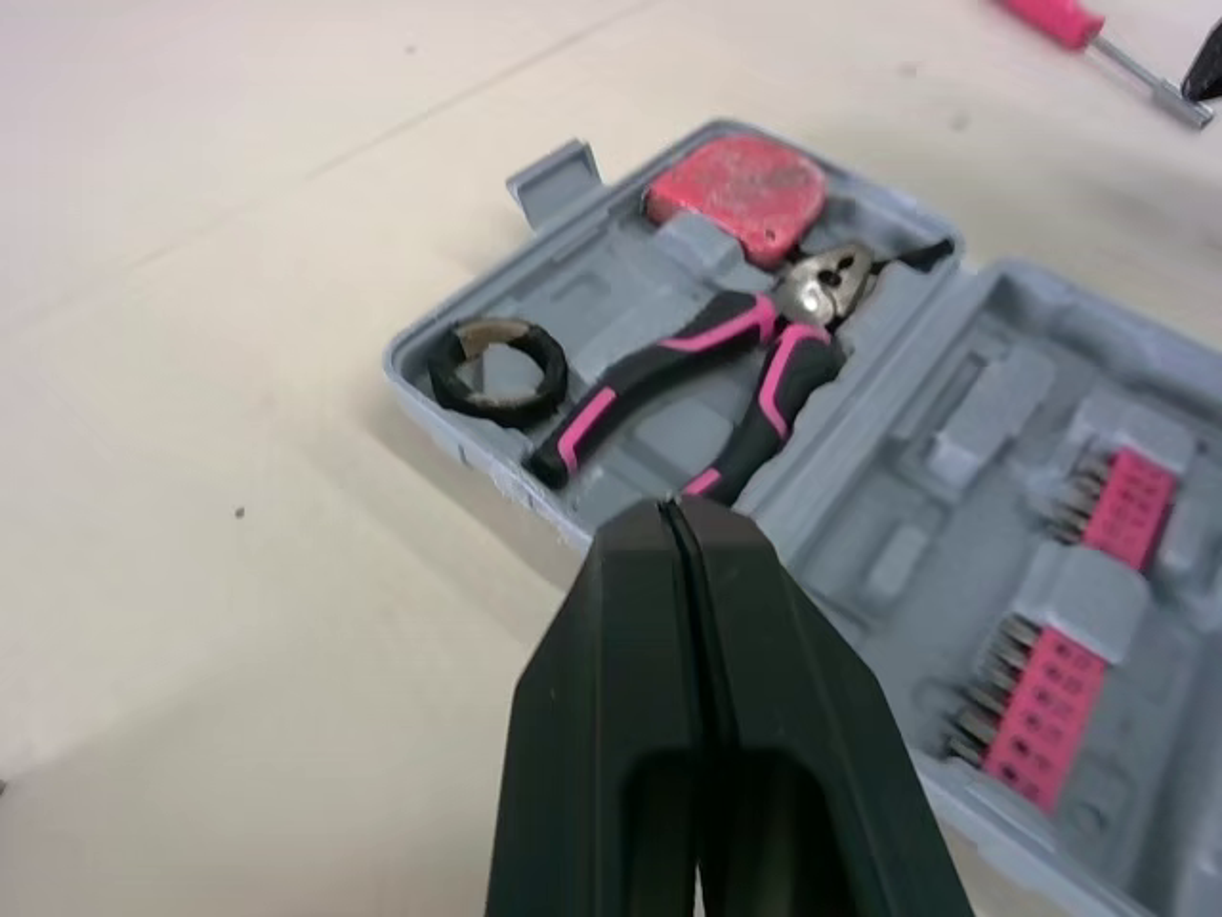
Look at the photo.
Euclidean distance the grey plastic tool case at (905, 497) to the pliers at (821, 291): 8.3 cm
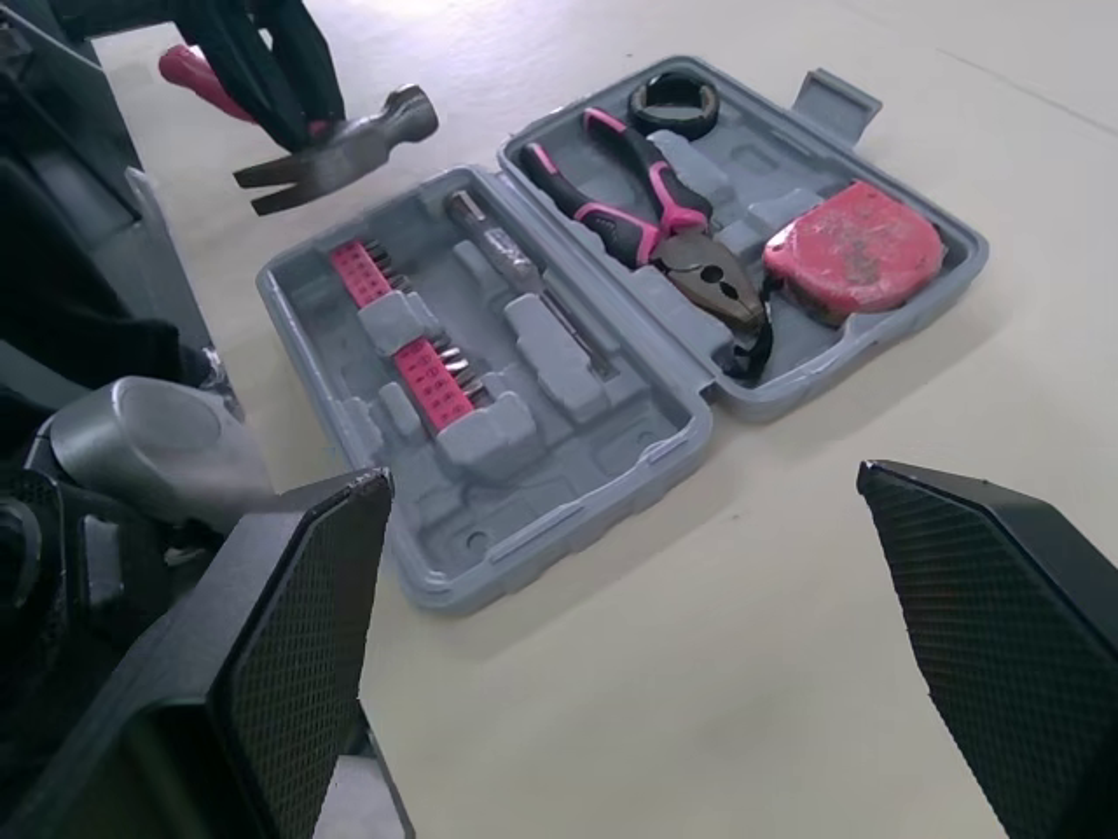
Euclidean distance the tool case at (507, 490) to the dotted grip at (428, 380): 5.6 cm
